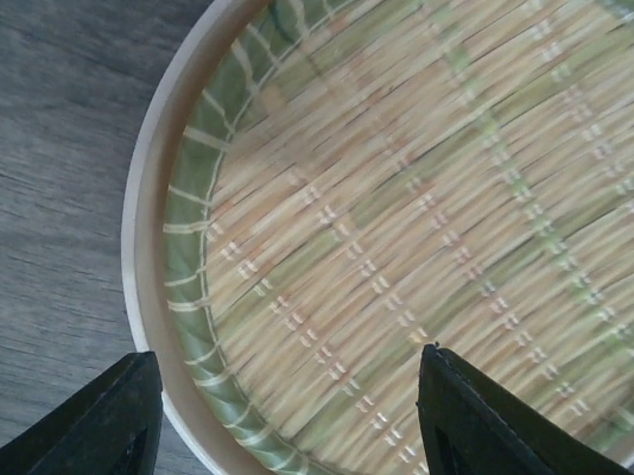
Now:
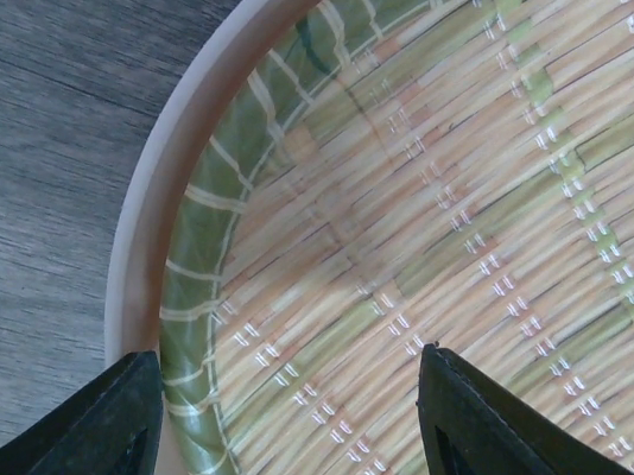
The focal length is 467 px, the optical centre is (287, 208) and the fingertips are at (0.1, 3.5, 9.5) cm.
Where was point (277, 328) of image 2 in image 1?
[255, 248]
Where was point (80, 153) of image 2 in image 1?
[94, 113]
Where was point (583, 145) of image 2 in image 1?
[497, 105]
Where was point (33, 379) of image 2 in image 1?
[51, 306]
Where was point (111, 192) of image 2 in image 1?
[118, 146]
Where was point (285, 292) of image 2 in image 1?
[261, 218]
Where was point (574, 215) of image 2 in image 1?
[492, 163]
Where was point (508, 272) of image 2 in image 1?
[442, 209]
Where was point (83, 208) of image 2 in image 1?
[95, 159]
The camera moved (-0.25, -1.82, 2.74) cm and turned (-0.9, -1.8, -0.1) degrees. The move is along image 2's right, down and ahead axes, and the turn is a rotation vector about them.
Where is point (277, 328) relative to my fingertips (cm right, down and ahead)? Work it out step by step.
In image 1: (255, 248)
Lens distortion: small
With the camera's turn undone = (255, 248) rotated by (0.9, 1.8, 0.1) degrees = (270, 241)
Disparity in y = 241 - 328 = -87 px
Pixels from centre = 241 - 208 = 33 px
Depth = (focal length * move down - pixels from centre * move ahead) / disparity = (467 * (-1.82) - 33 * 2.74) / (-87) = (-849.94 - 90.42) / (-87) = -940.36 / (-87) = 10.8 cm
Right of the camera = (x - centre x) * depth / focal length = (277 - 287) * 10.8 / 467 = -0.2 cm
Down from the camera = (y - centre y) * depth / focal length = (328 - 208) * 10.8 / 467 = 2.8 cm
From the fingertips = (right, down, depth) - fingertips = (-0.2, 2.8, 10.8) - (0.1, 3.5, 9.5) = (-0.3, -0.7, 1.3) cm
Between the fingers? maybe
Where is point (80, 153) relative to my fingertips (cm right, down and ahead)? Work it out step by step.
In image 1: (94, 113)
Lens distortion: small
With the camera's turn undone = (94, 113) rotated by (0.9, 1.8, 0.1) degrees = (111, 106)
Disparity in y = 106 - 153 = -47 px
Pixels from centre = 106 - 208 = -102 px
Depth = (focal length * move down - pixels from centre * move ahead) / disparity = (467 * (-1.82) - (-102) * 2.74) / (-47) = (-849.94 - (-279.48)) / (-47) = -570.46 / (-47) = 12.1 cm
Right of the camera = (x - centre x) * depth / focal length = (80 - 287) * 12.1 / 467 = -5.4 cm
Down from the camera = (y - centre y) * depth / focal length = (153 - 208) * 12.1 / 467 = -1.4 cm
From the fingertips = (right, down, depth) - fingertips = (-5.4, -1.4, 12.1) - (0.1, 3.5, 9.5) = (-5.5, -4.9, 2.6) cm
Between the fingers? no
